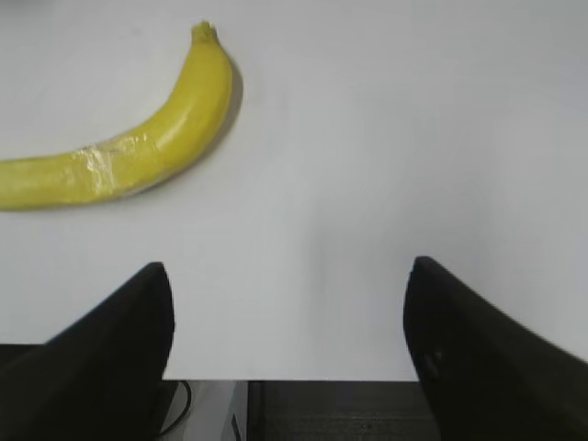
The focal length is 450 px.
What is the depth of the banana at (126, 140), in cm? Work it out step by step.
Real size ≈ 14.1 cm
Edges: (29, 208), (230, 68)
Apparent size = sqrt((230 - 29)^2 + (208 - 68)^2) = 245 px
Distance = focal length * real size / apparent size = 450 * 14.1 / 245 = 25.9 cm
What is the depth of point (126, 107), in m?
0.28
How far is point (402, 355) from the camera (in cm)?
30.3
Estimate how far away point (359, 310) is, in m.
0.30
